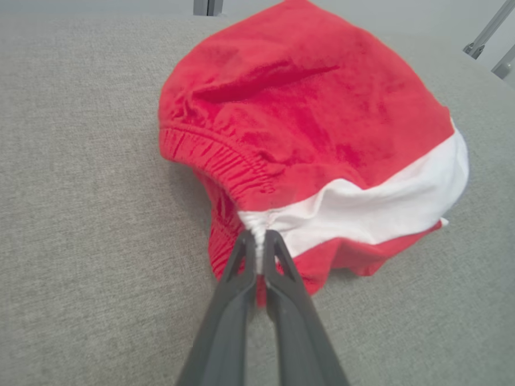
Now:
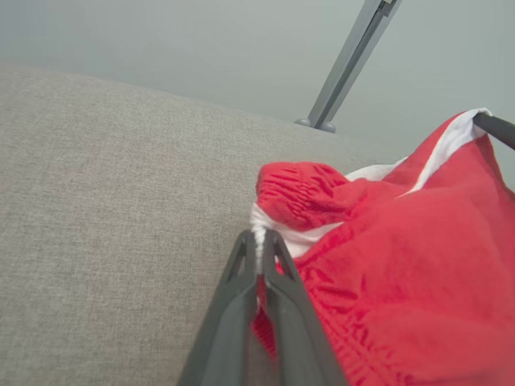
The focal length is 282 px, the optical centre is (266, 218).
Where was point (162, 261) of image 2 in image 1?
out of view
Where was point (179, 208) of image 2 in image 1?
out of view
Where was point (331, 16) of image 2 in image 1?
out of view
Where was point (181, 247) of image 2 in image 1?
out of view
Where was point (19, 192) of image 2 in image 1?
out of view
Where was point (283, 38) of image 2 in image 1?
out of view
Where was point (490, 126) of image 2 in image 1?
out of view
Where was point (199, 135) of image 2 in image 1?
[5, 45]
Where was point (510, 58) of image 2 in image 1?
out of view
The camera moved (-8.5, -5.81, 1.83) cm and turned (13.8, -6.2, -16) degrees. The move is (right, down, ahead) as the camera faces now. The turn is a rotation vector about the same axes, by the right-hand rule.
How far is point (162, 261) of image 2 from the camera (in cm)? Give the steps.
Same point in image 1: out of view, so can't triangulate
Estimated depth ≈ 14.7 cm
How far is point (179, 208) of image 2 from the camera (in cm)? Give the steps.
Same point in image 1: out of view, so can't triangulate
Estimated depth ≈ 17.5 cm
